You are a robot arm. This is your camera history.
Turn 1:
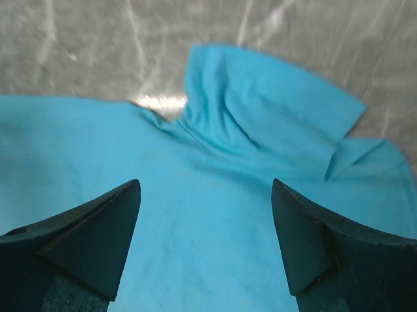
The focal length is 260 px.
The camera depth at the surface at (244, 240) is 10.3 inches.
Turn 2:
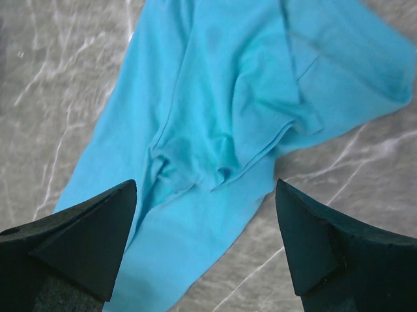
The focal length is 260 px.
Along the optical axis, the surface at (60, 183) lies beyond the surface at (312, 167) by 3.8 inches.
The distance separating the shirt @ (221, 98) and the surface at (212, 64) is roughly 1.3 inches.
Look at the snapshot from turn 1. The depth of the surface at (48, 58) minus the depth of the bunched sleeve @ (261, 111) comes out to 2.9 inches.
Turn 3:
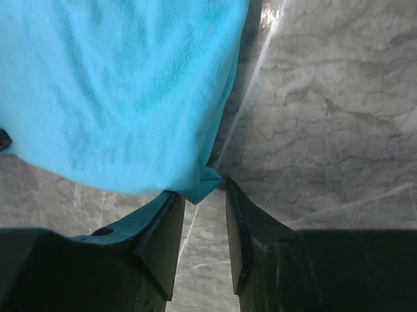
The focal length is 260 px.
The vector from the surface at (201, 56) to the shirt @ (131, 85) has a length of 1.9 inches.
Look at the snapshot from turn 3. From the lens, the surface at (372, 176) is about 4.6 inches away.
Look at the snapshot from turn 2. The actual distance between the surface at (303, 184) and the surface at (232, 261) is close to 5.1 inches.
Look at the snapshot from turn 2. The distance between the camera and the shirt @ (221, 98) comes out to 9.7 inches.
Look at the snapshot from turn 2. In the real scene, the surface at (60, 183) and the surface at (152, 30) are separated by 9.4 inches, point to point.
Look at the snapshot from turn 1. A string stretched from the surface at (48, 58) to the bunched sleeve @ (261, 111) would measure 10.7 inches.
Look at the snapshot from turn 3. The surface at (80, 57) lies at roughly 5.8 inches from the camera.
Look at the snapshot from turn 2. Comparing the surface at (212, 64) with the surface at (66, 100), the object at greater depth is the surface at (66, 100).
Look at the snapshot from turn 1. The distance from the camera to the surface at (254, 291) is 10.4 inches.
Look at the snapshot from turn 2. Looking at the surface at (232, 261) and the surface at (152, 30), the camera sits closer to the surface at (152, 30).
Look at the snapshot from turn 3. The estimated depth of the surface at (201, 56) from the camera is 4.6 inches.
